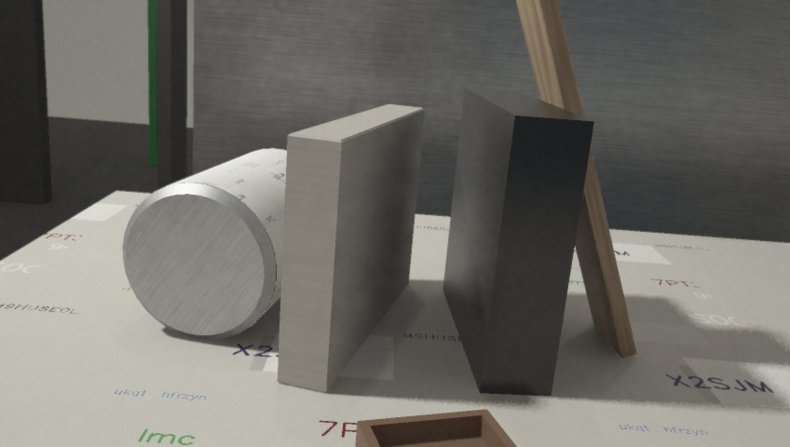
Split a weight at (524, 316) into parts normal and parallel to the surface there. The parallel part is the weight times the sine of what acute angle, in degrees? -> About 90 deg
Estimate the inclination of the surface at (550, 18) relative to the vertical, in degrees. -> About 0 deg
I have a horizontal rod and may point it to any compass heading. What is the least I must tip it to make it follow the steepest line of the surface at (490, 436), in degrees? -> About 89 deg
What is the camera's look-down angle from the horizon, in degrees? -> About 15 deg
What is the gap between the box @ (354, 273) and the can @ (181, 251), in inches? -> About 0.5 inches
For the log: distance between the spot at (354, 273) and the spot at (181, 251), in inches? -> About 3.1 inches
